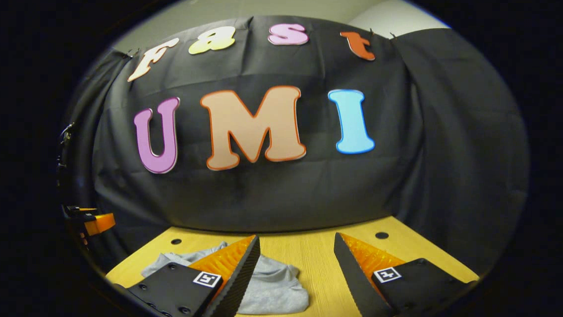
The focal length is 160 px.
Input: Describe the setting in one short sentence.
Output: A light wooden table stands in front of a black fabric backdrop with colourful letters on it.
Input: Depth estimate for point (360, 209), please. Tell me briefly.
Output: Somewhere near 550 mm.
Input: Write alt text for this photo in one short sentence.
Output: Fisheye view of an open gripper with orange fingers near a crumpled grey cloth, with "Fast UMI" in colourful letters behind.
Input: What's the straight distance from point (339, 211) over to point (261, 88)? Tell me briefly.
Output: Roughly 589 mm in a straight line.
Input: What distance is point (339, 211) from the camera at? Tell me briefly.
Output: That's 545 mm.
Input: Distance, point (217, 103) to the black cloth wall near (254, 195)? Tell me briefly.
Output: Somewhere around 384 mm.
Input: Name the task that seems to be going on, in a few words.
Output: Handling or folding a grey cloth
